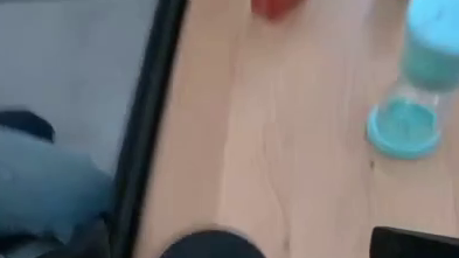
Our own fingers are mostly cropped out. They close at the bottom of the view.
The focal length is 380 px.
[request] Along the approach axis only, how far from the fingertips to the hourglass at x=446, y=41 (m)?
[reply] 0.070
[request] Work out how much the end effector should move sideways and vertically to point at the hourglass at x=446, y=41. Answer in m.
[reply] right 0.088 / up 0.055
